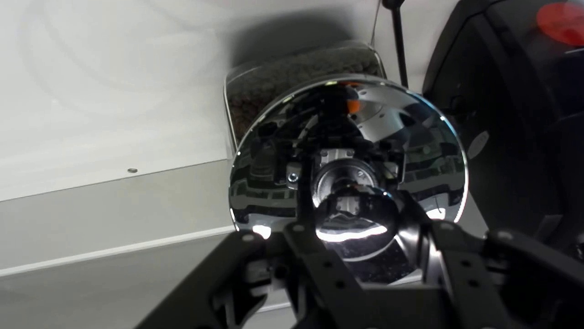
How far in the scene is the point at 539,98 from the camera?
0.796 feet

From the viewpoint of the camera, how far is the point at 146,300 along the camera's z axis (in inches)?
15.84

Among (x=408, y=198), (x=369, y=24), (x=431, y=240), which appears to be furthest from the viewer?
(x=369, y=24)

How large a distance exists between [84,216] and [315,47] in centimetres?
36.9

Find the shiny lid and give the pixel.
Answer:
(338, 130)

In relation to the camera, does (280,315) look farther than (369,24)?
Yes

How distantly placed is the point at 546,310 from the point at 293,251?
0.081 m

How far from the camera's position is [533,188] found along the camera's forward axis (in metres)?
0.250

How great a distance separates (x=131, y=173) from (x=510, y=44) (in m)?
0.445

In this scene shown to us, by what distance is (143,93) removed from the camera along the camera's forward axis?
1.107 ft

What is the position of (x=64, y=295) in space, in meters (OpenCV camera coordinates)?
(-0.280, 0.157, 0.408)

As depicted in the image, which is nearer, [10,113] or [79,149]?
[10,113]

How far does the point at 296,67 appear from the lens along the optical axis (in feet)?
0.848

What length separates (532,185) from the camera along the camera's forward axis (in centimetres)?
25.1

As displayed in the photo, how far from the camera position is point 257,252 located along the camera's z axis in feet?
0.372

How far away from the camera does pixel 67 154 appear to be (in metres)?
0.398

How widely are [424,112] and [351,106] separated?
3.8cm

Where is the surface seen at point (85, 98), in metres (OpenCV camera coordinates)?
(-0.205, -0.067, 0.329)
